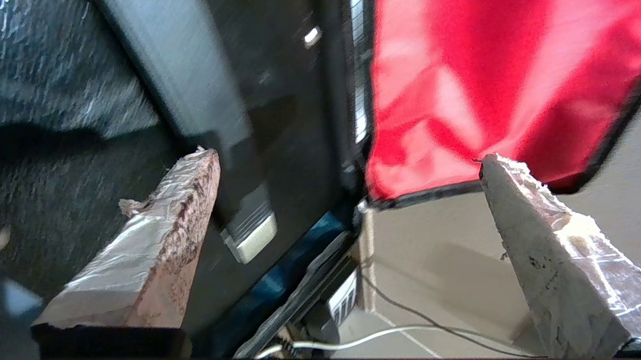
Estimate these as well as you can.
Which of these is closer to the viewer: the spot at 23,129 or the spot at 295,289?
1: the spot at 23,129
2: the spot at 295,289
1

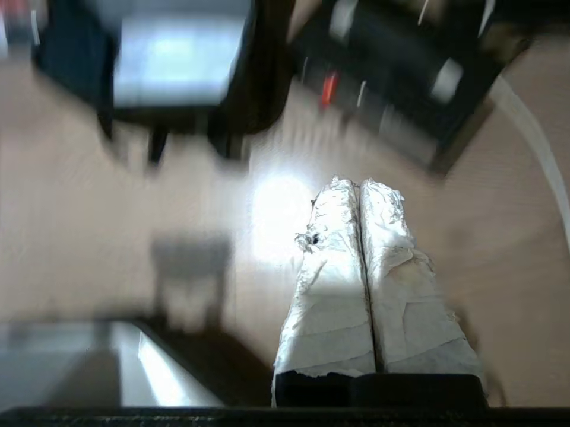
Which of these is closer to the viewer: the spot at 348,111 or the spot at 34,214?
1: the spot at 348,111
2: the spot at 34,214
1

